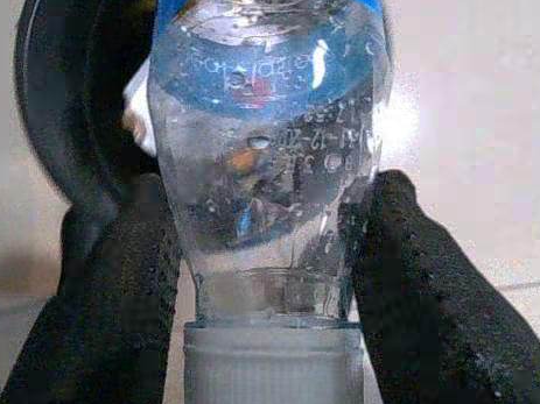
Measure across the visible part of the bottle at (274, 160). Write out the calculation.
Physical size ~ 4.4 cm
Endpoints: (159, 160), (377, 160)
Size in pixels = 377 - 159 = 218 px
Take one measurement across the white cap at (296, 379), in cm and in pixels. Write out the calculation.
Physical size ~ 3.0 cm
Endpoints: (184, 379), (362, 379)
Size in pixels = 362 - 184 = 178 px
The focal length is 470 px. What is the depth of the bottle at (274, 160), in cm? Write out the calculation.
Distance = focal length * physical size / size in pixels = 470 * 4.4 / 218 = 9.5 cm
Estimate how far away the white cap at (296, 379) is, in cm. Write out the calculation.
Distance = focal length * physical size / size in pixels = 470 * 3.0 / 178 = 7.9 cm
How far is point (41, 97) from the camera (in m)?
0.336
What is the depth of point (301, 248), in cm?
8.2
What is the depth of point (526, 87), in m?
0.500
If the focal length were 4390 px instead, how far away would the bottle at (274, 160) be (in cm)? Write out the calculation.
Distance = focal length * physical size / size in pixels = 4390 * 4.4 / 218 = 88.6 cm
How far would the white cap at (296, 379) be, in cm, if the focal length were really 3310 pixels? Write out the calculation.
Distance = focal length * physical size / size in pixels = 3310 * 3.0 / 178 = 55.8 cm
